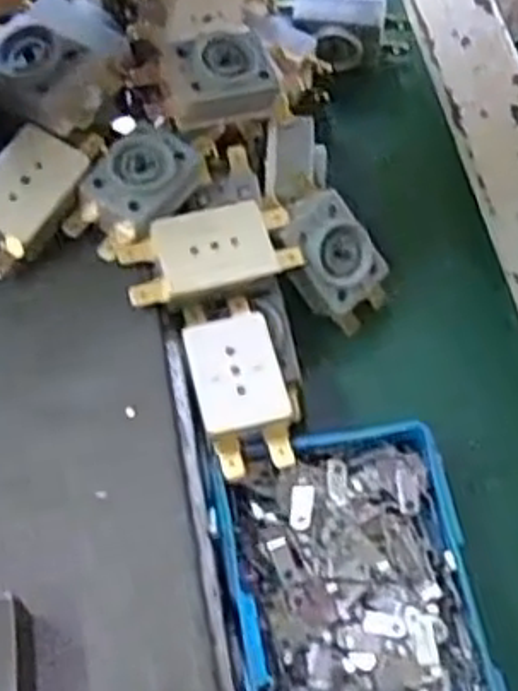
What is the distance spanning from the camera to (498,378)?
0.352 m

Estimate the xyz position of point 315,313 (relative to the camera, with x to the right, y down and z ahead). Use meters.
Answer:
(0.020, -0.012, 0.363)

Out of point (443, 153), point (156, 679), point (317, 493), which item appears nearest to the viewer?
point (156, 679)

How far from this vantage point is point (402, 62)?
41.3cm

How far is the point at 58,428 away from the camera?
1.002ft

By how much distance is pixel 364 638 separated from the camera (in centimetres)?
30.4

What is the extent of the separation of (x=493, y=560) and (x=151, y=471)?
115 millimetres

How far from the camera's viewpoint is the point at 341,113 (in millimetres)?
403

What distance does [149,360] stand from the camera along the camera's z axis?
31.7cm

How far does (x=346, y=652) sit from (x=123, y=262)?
13.9 cm

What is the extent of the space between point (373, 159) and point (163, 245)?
11.1cm

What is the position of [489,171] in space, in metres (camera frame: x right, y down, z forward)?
(0.090, -0.069, 0.388)

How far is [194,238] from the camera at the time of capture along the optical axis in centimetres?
32.3

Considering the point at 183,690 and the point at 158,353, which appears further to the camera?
the point at 158,353

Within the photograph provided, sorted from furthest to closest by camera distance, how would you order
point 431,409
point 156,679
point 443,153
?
point 443,153 > point 431,409 > point 156,679

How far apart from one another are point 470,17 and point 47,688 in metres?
0.318

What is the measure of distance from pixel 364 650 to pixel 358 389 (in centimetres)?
8.9

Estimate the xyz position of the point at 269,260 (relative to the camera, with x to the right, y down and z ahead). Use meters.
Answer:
(0.003, -0.029, 0.327)

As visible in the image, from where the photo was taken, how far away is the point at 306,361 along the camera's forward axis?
0.354 m

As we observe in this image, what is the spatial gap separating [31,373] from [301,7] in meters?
0.191

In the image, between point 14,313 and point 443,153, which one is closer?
point 14,313

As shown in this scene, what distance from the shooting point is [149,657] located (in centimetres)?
28.2
